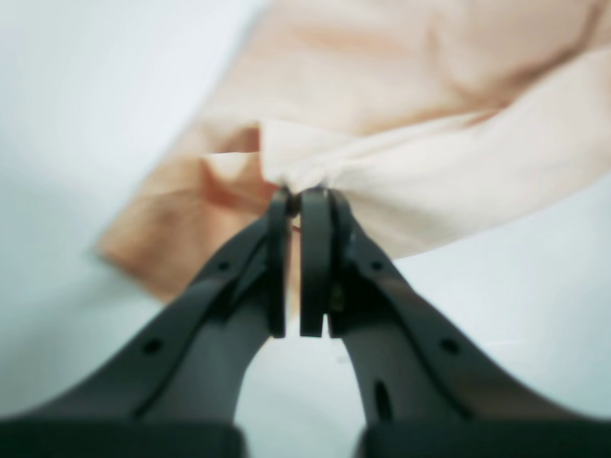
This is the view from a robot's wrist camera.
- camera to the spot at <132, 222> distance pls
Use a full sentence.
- The spot at <132, 222> has a depth from the camera of 25.2 centimetres.
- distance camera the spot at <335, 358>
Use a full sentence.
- The camera's distance to the spot at <335, 358> comes out to 22.9 centimetres.
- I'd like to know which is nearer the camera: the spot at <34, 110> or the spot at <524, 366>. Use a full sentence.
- Of the spot at <34, 110> and the spot at <524, 366>, the one in front from the camera's view is the spot at <524, 366>.
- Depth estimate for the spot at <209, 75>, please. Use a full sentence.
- The z-distance from the camera to the spot at <209, 75> is 27.2 centimetres.
